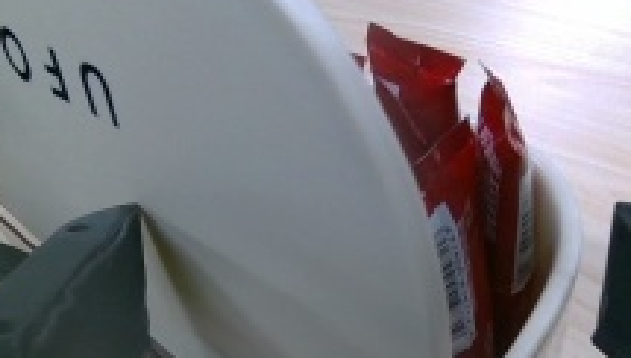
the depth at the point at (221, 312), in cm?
10.2 cm
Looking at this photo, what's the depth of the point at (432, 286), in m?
0.063 m
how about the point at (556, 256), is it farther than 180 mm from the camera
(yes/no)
No
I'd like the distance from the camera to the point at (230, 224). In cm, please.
8.5 cm
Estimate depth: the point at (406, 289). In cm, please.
6.5 cm
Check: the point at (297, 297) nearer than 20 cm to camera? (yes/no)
Yes
